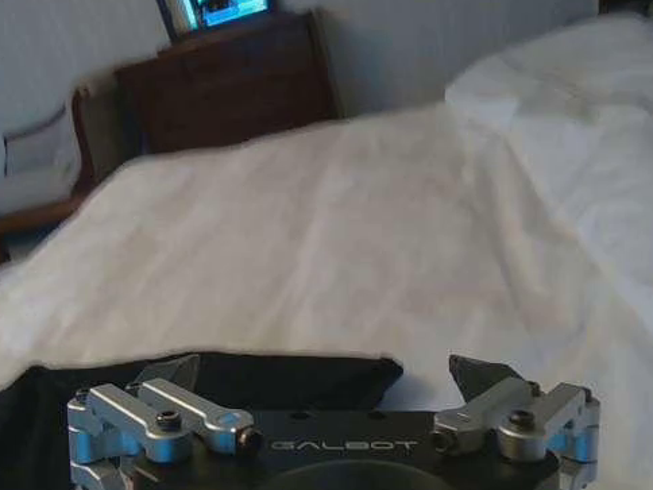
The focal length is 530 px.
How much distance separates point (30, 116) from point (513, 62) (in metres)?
3.38

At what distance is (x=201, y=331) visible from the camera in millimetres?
664

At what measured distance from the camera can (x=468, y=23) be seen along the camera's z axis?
123.93 inches

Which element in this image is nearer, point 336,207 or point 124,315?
point 124,315

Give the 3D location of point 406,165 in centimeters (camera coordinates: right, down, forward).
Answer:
(15.1, -15.1, 100.9)

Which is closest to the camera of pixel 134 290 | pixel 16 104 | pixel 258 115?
pixel 134 290

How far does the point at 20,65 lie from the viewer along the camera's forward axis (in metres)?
3.37

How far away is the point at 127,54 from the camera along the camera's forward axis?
10.854 feet

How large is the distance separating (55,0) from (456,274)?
3507mm

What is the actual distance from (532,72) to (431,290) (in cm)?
77.5

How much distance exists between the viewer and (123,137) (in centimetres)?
321.3

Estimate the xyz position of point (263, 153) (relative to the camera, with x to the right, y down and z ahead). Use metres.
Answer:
(-0.160, -0.234, 1.336)

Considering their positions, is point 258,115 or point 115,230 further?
point 258,115

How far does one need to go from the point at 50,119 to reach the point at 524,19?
10.146 feet

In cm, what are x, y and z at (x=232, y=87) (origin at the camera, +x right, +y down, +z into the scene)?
(-52.0, -87.7, 290.1)

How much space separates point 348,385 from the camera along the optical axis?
1.592 feet

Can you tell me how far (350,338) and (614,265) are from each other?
27.9 cm

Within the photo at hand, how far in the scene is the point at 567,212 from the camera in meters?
0.68

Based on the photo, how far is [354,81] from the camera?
10.936ft

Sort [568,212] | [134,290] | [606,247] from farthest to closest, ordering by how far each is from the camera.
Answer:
[134,290]
[568,212]
[606,247]

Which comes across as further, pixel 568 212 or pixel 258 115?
pixel 258 115

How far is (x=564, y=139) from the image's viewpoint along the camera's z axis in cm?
78.5

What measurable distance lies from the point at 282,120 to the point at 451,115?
5.836ft
